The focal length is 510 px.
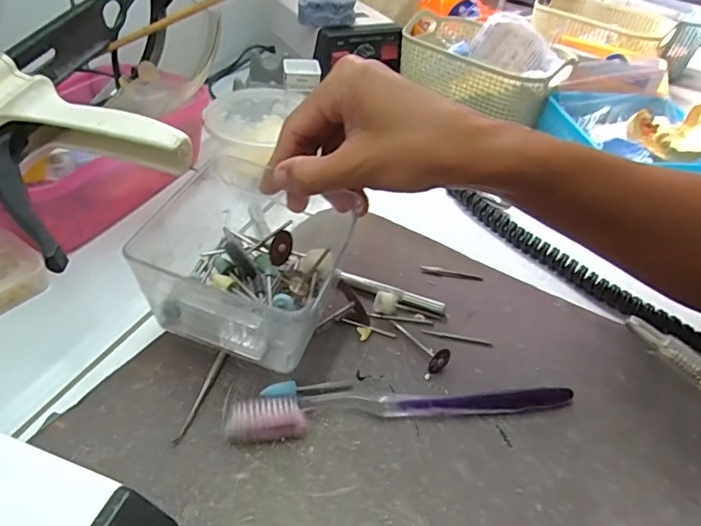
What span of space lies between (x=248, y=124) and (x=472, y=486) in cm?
32.7

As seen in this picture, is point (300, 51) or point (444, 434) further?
point (300, 51)

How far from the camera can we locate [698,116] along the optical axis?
0.46m

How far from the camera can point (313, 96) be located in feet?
0.90

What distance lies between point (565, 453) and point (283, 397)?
0.15 meters

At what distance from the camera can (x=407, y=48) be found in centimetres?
51.9

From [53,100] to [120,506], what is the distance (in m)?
0.24

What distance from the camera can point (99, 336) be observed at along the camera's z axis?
310 millimetres

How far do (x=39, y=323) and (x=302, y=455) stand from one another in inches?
7.33

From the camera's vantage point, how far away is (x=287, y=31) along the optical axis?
553mm

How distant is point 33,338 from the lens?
0.31 metres

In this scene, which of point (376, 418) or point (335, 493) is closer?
point (335, 493)

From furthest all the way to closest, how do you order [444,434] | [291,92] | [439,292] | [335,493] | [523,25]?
[523,25] → [291,92] → [439,292] → [444,434] → [335,493]

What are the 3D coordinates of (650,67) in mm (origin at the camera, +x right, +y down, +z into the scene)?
(293, -192, 496)

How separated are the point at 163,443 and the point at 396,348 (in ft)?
0.46

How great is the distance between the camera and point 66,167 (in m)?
0.33

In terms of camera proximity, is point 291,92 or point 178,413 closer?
point 178,413

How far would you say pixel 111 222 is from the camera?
368 millimetres

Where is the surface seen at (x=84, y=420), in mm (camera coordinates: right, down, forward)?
(-135, 80, 260)

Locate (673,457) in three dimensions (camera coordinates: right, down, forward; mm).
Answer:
(173, 104, 281)

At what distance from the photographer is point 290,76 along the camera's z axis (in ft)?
1.54

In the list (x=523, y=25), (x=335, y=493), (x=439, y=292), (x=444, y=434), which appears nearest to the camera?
(x=335, y=493)

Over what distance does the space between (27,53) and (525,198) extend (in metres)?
0.33
